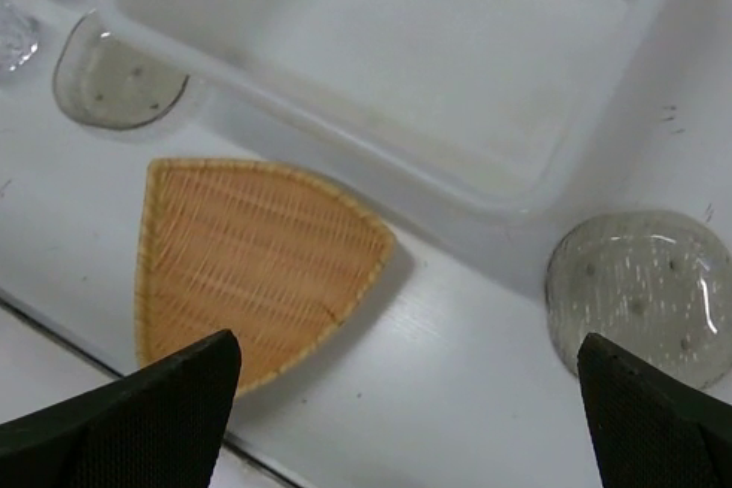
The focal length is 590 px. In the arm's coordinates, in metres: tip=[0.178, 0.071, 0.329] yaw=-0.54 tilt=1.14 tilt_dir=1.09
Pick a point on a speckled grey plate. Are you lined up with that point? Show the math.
Speckled grey plate: pixel (647, 279)
Going straight down, the gripper lands at: (477, 400)
Offset right in the image ~ 0.136 m
Offset up in the image ~ 0.093 m
Image right, in the arm's axes = (cos(yaw), sin(yaw)) = (cos(-0.54), sin(-0.54)) = (0.858, -0.514)
Image up, in the arm's axes = (-sin(yaw), cos(yaw)) = (0.514, 0.858)
Move = offset right * image right + offset up * image up = 0.136 * (0.858, -0.514) + 0.093 * (0.514, 0.858) = (0.164, 0.010) m
Target = tip + move = (0.178, 0.071) + (0.164, 0.010) = (0.342, 0.081) m
Length of the move = sqrt(0.164**2 + 0.010**2) = 0.164 m
Lined up (within 0.02 m)? 0.164 >= 0.02, so no
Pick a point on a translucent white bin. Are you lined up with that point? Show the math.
Translucent white bin: pixel (458, 47)
Going straight down, the gripper lands at: (477, 400)
Offset right in the image ~ -0.013 m
Offset up in the image ~ 0.315 m
Image right, in the arm's axes = (cos(yaw), sin(yaw)) = (cos(-0.54), sin(-0.54)) = (0.858, -0.514)
Image up, in the arm's axes = (-sin(yaw), cos(yaw)) = (0.514, 0.858)
Move = offset right * image right + offset up * image up = -0.013 * (0.858, -0.514) + 0.315 * (0.514, 0.858) = (0.151, 0.277) m
Target = tip + move = (0.178, 0.071) + (0.151, 0.277) = (0.329, 0.348) m
Length of the move = sqrt(0.151**2 + 0.277**2) = 0.315 m
Lined up (within 0.02 m)? 0.315 >= 0.02, so no
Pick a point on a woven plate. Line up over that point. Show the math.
Woven plate: pixel (257, 249)
Going straight down, the gripper lands at: (477, 400)
Offset right in the image ~ -0.186 m
Offset up in the image ~ 0.125 m
Image right, in the arm's axes = (cos(yaw), sin(yaw)) = (cos(-0.54), sin(-0.54)) = (0.858, -0.514)
Image up, in the arm's axes = (-sin(yaw), cos(yaw)) = (0.514, 0.858)
Move = offset right * image right + offset up * image up = -0.186 * (0.858, -0.514) + 0.125 * (0.514, 0.858) = (-0.095, 0.203) m
Target = tip + move = (0.178, 0.071) + (-0.095, 0.203) = (0.083, 0.274) m
Length of the move = sqrt((-0.095)**2 + 0.203**2) = 0.224 m
Lined up to begin with (within 0.02 m)? 0.224 >= 0.02, so no
